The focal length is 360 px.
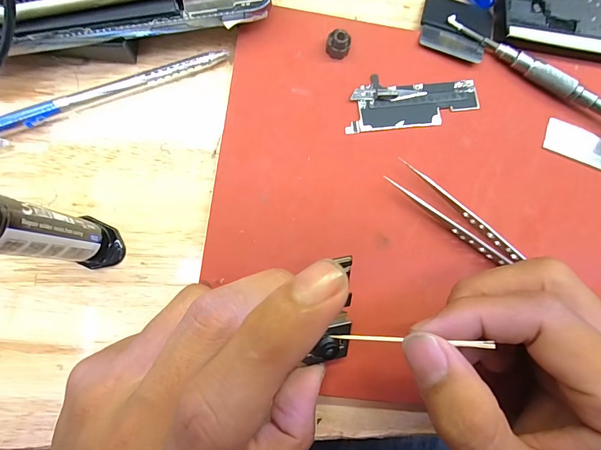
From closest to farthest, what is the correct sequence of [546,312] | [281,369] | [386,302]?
[281,369]
[546,312]
[386,302]

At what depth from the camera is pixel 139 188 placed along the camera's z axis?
182 mm

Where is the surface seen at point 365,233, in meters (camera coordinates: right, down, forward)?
(0.033, 0.004, 0.185)

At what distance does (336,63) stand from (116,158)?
124mm

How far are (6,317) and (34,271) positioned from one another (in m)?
0.024

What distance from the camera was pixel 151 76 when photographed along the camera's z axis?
0.181 metres

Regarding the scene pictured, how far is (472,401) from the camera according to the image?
0.390 feet

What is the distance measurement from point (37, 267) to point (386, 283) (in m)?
0.169

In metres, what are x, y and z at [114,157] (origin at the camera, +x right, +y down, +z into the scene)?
(-0.094, -0.034, 0.183)

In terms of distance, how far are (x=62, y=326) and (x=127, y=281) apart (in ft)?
0.114

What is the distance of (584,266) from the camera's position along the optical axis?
19.5cm

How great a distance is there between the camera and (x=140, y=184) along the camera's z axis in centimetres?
18.2

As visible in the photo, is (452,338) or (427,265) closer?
(452,338)

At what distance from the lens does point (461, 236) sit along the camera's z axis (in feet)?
0.613

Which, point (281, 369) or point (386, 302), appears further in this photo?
point (386, 302)

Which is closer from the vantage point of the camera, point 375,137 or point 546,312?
point 546,312

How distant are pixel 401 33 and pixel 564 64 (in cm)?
9.8

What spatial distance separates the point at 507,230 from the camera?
0.633 ft

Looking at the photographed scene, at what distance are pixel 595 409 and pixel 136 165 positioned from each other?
0.681ft

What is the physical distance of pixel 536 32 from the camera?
0.212m

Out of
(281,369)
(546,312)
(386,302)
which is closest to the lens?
(281,369)

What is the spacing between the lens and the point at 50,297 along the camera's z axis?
17.1 cm

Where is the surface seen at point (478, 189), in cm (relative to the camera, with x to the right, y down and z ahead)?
(9.5, -1.9, 19.4)
